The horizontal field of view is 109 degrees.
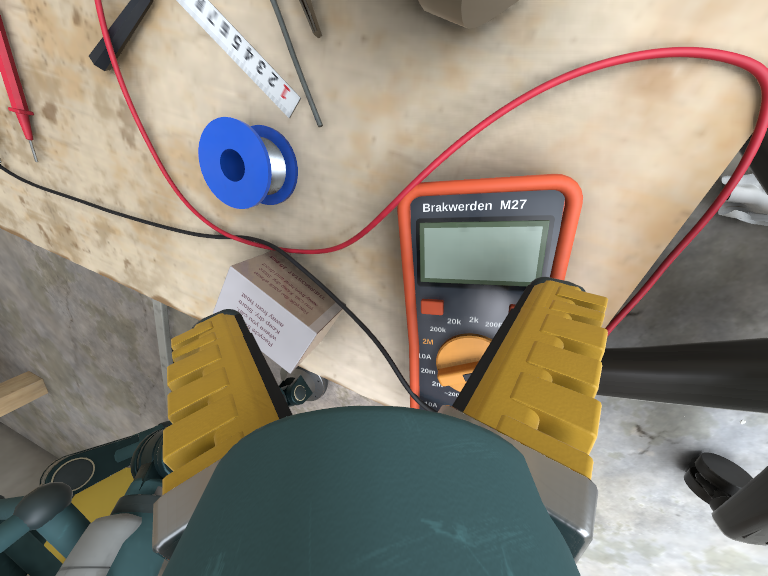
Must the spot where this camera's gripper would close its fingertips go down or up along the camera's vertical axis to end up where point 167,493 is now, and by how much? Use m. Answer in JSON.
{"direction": "down", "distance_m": 0.023}

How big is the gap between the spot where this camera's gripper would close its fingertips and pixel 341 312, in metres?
0.104

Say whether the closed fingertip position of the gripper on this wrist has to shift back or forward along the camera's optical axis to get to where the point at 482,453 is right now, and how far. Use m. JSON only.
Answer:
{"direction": "back", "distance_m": 0.076}

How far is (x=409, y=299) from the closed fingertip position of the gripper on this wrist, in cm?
3.7

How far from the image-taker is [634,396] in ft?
0.835

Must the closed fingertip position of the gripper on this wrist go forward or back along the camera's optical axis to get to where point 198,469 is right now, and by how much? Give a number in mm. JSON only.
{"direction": "back", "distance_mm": 61}

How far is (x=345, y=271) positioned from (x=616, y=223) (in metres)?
0.161

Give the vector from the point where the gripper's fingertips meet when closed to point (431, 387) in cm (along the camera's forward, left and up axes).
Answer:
(5.3, -3.0, -4.7)

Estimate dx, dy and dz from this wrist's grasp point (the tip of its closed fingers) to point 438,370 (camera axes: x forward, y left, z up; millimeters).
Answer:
(42, -32, -33)

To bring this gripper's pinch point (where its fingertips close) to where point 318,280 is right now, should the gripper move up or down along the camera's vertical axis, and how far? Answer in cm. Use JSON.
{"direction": "up", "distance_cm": 2.0}

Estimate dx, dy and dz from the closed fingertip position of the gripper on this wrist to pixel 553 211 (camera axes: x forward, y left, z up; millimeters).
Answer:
(1, -73, 48)

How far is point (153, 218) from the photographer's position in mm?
240

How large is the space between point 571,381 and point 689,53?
151mm

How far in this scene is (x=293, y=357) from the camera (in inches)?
7.29

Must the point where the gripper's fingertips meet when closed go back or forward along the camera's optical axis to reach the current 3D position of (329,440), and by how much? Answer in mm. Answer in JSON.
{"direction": "back", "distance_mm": 78}

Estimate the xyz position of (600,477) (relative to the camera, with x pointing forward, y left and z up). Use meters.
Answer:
(0.429, -0.338, -0.296)

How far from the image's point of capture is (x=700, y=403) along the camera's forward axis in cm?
23.0

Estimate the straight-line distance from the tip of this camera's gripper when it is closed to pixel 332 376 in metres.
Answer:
0.148

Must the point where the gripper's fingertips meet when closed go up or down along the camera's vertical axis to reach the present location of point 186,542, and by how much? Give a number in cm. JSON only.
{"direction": "down", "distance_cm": 2.0}

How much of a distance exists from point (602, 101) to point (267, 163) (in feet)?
0.561
